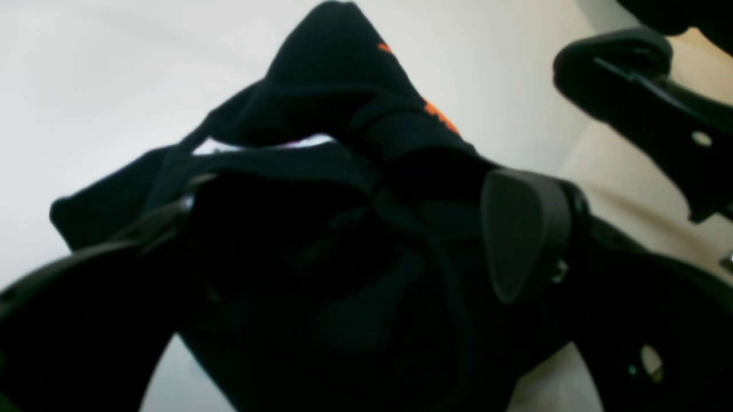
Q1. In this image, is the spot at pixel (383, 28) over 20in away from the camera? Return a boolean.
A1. false

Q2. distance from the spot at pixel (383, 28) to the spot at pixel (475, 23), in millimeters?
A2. Around 116mm.

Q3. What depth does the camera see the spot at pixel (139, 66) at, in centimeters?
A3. 21.5cm.

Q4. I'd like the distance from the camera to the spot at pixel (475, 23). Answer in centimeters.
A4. About 34.1cm from the camera.

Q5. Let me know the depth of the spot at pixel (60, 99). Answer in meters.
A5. The camera is 0.193m from the spot at pixel (60, 99).

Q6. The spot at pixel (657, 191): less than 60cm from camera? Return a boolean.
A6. true

